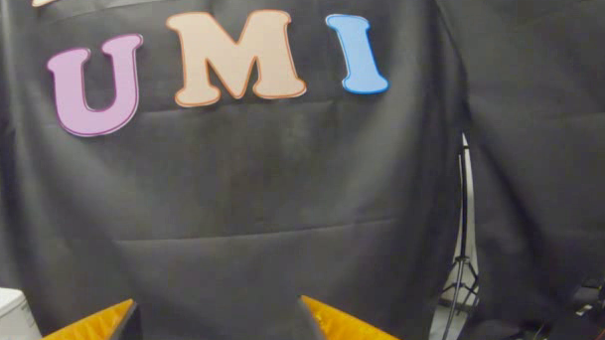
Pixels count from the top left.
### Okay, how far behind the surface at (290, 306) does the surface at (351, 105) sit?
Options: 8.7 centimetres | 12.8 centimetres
12.8 centimetres

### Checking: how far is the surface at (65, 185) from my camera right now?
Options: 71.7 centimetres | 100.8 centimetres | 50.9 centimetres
71.7 centimetres

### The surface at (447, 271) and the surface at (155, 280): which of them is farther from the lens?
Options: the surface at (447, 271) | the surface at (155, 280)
the surface at (447, 271)

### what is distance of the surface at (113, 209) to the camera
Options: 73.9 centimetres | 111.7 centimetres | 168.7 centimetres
73.9 centimetres

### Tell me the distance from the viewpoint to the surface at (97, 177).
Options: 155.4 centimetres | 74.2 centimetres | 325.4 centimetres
74.2 centimetres

